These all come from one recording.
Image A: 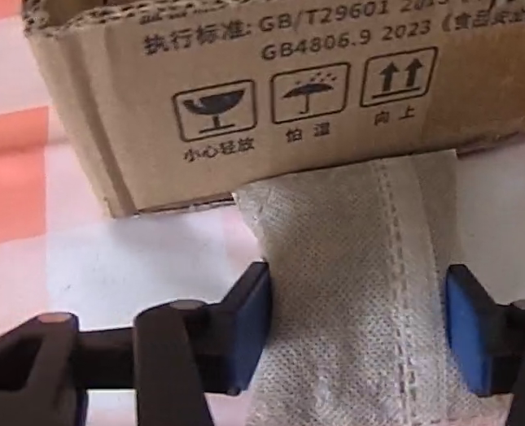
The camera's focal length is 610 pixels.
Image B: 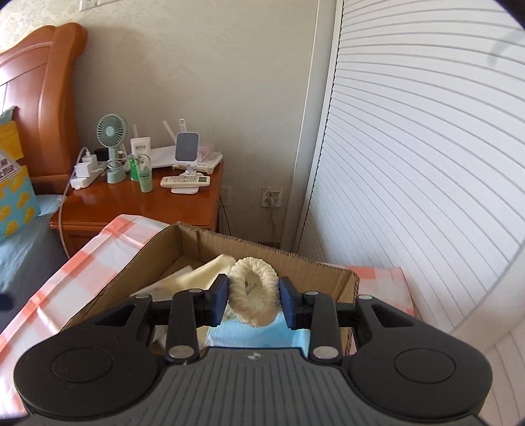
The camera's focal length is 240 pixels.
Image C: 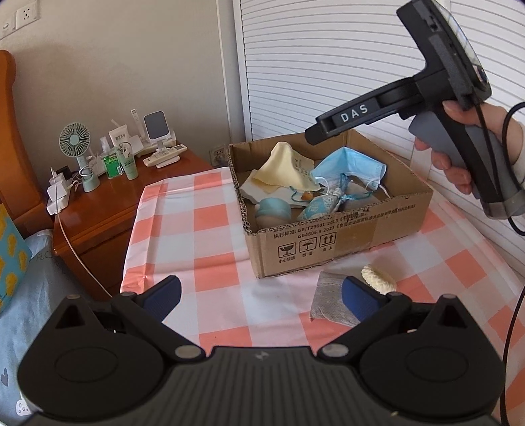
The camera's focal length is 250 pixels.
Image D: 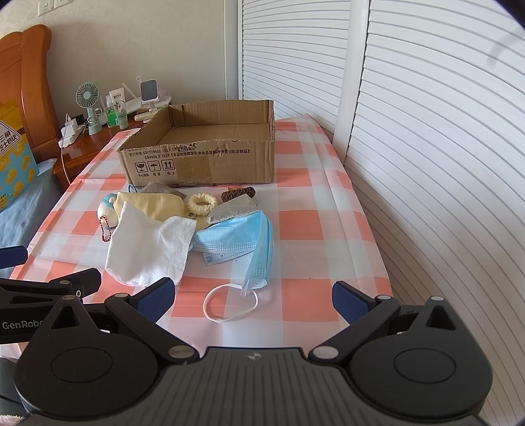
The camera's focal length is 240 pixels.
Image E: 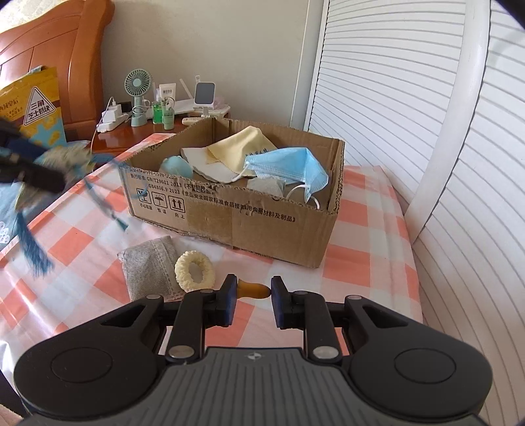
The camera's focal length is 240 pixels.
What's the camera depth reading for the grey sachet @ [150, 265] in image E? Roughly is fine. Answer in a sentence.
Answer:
Measured from the camera, the grey sachet @ [150, 265] in image E is 22 cm away.
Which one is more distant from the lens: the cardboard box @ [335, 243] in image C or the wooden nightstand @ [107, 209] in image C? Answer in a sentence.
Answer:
When the cardboard box @ [335, 243] in image C and the wooden nightstand @ [107, 209] in image C are compared by camera distance, the farther is the wooden nightstand.
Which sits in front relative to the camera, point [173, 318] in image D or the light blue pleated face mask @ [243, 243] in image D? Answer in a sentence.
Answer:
Point [173, 318] in image D and the light blue pleated face mask @ [243, 243] in image D differ in depth, and the closer of them is point [173, 318] in image D.
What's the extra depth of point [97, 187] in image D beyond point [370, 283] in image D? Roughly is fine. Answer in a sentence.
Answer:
Point [97, 187] in image D sits deeper in the scene than point [370, 283] in image D, by 15 cm.
